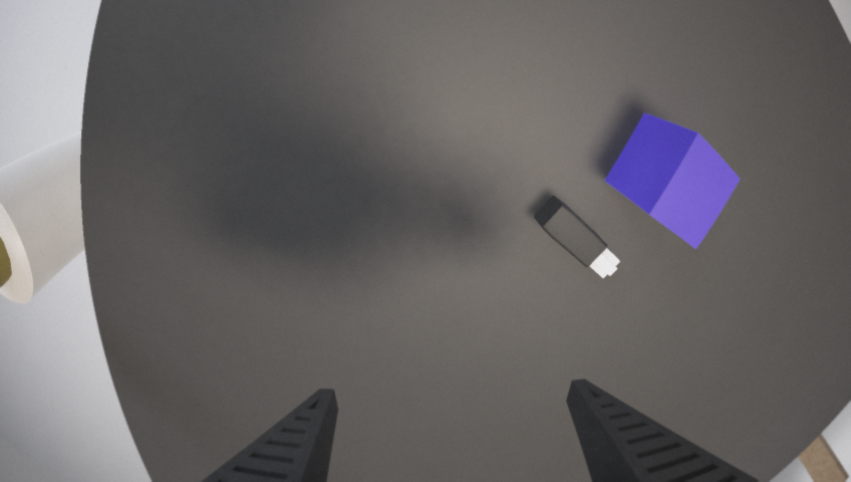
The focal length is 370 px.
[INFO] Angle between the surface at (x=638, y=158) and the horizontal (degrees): 90°
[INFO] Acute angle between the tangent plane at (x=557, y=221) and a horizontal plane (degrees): 6°
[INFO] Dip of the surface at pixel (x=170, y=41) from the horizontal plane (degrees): 0°
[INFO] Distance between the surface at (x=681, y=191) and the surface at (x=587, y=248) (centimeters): 5.0 cm
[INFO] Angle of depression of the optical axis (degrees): 62°
